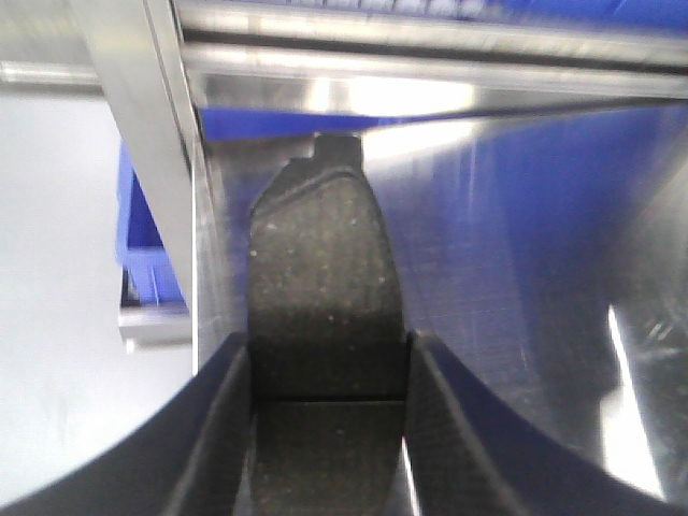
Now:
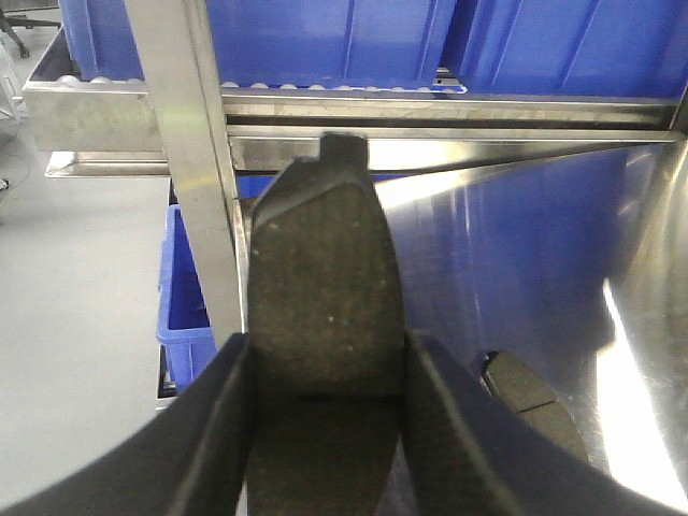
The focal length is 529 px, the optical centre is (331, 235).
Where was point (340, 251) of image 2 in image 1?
moved
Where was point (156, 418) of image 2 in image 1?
on the gripper
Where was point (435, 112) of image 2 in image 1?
[455, 41]
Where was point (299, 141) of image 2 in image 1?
[280, 79]
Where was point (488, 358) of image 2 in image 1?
hidden
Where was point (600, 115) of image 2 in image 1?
[653, 54]
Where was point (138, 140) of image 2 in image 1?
[68, 57]
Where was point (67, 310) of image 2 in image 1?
[29, 179]
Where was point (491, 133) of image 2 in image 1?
[517, 74]
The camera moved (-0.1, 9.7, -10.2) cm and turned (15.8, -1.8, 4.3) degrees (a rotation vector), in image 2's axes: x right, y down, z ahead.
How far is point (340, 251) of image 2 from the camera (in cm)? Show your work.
Match in image 1: it moved, so can't triangulate
Depth by eye ~ 10.8 cm
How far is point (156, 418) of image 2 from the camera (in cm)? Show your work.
Match in image 1: it moves with the camera, so can't triangulate
Depth by eye ~ 8.6 cm
